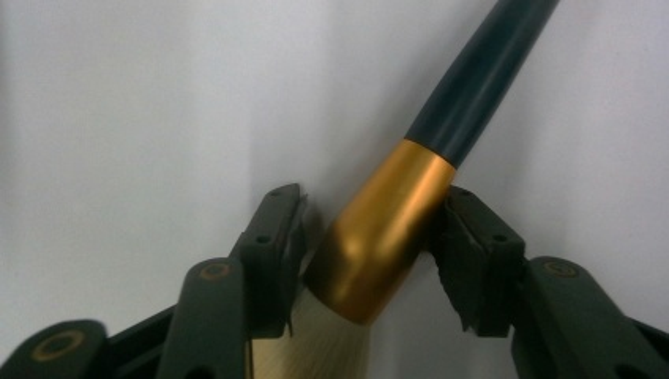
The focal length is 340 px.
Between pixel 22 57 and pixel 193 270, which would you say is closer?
pixel 193 270

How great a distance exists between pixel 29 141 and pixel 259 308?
0.092m

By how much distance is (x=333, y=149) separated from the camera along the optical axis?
105mm

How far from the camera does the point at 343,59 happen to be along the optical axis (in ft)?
0.332

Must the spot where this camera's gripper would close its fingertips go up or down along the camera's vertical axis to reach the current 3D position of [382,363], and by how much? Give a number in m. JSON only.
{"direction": "down", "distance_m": 0.051}

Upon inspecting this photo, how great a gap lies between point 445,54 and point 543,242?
0.068m

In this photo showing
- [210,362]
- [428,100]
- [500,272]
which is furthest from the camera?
[428,100]

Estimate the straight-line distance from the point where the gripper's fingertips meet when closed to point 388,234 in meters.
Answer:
0.029

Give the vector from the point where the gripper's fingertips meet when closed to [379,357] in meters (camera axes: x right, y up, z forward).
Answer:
(0.005, -0.049, 0.001)

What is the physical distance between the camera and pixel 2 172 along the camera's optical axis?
0.338ft

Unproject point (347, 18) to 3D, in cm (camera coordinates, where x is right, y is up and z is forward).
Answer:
(0.4, 5.0, 10.0)

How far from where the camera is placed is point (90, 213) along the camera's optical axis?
10.5 centimetres

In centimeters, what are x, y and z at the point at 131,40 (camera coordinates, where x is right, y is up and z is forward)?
(-5.9, 4.3, 9.9)

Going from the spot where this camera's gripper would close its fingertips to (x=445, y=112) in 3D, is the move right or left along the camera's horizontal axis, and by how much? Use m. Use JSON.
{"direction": "right", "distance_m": 0.019}

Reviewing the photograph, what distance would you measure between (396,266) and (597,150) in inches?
3.09

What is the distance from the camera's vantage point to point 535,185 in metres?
0.108

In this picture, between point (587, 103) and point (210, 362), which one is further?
point (587, 103)

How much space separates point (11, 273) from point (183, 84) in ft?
0.267

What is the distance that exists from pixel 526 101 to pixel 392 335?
0.086 metres

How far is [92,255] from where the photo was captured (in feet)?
0.352

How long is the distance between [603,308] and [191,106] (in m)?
0.107

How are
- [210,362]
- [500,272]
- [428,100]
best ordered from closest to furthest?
[210,362]
[500,272]
[428,100]

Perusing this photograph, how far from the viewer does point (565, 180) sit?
0.108 m

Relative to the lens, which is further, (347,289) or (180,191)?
(180,191)

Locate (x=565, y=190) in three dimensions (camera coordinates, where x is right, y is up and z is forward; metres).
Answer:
(0.074, 0.000, 0.109)

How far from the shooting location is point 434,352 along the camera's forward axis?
0.115 metres

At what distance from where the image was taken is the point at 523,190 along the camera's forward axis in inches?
4.27
